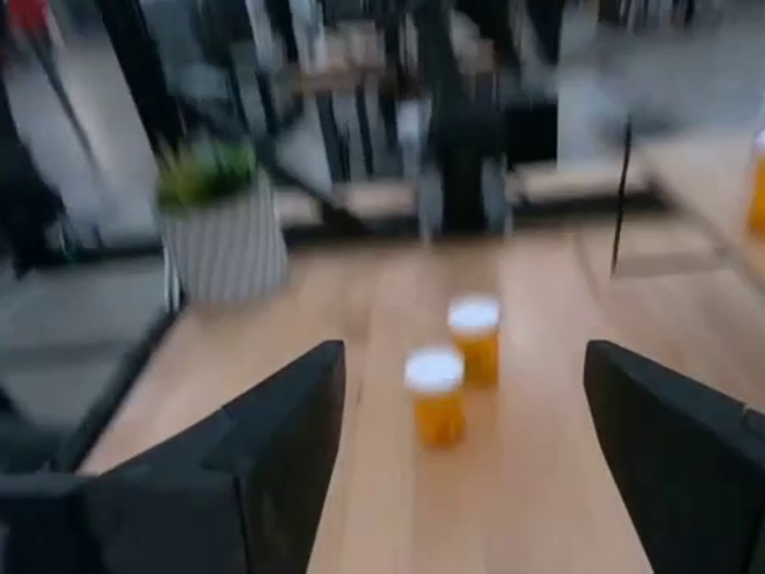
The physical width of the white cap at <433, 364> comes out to 4.3 cm.
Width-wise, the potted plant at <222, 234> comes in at 12.4 cm.
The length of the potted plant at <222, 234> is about 18.0 cm.
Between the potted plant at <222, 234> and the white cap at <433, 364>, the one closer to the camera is the white cap.
